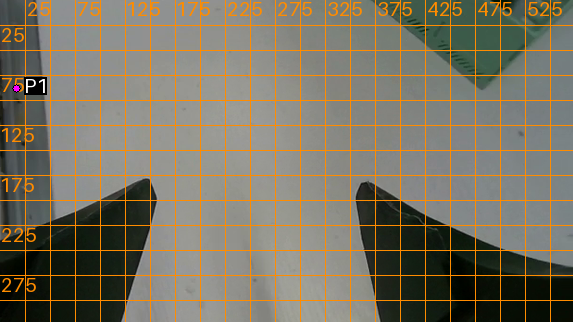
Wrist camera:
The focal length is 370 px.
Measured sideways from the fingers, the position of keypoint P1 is 0.263 metres to the left.
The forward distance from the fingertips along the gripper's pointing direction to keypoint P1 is 0.209 metres.
